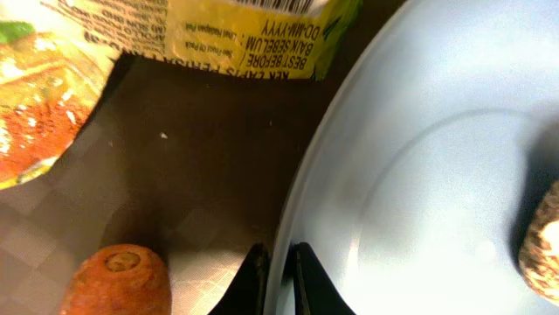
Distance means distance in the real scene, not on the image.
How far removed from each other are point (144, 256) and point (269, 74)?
2.46 inches

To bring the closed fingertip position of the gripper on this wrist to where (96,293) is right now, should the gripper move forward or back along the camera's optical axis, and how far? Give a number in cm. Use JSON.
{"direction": "back", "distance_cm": 2.4}

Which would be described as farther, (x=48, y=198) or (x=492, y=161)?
(x=492, y=161)

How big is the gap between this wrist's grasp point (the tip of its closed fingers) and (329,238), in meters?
0.021

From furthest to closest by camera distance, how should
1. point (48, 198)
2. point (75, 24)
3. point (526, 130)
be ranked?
point (526, 130) → point (48, 198) → point (75, 24)

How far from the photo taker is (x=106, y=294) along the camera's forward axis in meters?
0.071

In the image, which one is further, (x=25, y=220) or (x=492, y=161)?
(x=492, y=161)

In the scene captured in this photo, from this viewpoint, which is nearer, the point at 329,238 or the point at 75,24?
the point at 75,24

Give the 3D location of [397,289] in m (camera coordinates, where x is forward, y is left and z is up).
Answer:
(0.113, -0.047, -0.053)

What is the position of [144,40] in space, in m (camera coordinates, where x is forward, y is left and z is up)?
(0.067, 0.033, 0.028)

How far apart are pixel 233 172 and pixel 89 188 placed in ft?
0.150

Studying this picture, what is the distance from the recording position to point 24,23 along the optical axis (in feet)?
0.202

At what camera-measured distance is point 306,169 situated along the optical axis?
9.7 cm

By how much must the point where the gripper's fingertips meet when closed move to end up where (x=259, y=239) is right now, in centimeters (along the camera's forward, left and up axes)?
(0.7, 0.7, 0.4)

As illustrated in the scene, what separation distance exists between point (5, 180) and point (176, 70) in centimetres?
5.4

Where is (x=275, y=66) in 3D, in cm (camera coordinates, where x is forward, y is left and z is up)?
(7.7, 0.2, 2.5)

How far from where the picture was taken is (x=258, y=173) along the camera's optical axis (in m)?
0.098

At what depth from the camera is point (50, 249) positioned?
0.297ft

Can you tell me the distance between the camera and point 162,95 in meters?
0.089

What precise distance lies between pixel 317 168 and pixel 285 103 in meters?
0.025

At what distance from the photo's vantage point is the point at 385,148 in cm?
10.2

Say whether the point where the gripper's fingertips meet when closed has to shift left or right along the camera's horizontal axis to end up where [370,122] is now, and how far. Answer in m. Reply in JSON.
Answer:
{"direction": "right", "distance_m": 0.032}

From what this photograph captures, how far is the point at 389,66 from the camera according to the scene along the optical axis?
94 millimetres

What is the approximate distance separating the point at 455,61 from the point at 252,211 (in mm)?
88

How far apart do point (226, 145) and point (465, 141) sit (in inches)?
3.50

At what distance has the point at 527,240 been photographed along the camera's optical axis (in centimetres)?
11.5

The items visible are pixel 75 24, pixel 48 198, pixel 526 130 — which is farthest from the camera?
pixel 526 130
